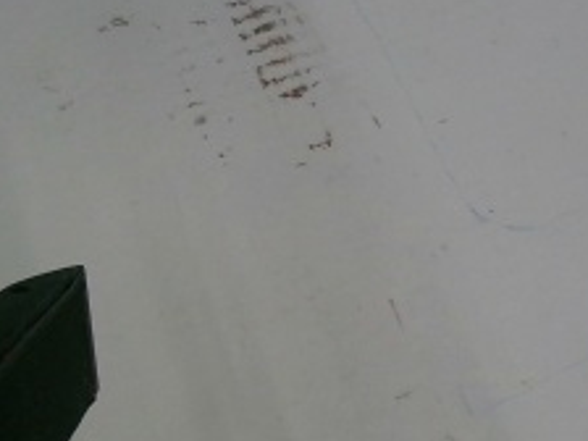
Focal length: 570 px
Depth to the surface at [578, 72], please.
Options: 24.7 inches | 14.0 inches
14.0 inches
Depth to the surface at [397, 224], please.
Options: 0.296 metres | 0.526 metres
0.296 metres
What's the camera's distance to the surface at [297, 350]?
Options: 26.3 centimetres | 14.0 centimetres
26.3 centimetres
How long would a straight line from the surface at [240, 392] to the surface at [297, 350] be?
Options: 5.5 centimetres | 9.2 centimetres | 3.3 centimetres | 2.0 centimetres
3.3 centimetres
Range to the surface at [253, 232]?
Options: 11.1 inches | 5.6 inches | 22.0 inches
11.1 inches
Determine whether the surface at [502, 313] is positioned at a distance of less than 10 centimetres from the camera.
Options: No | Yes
No
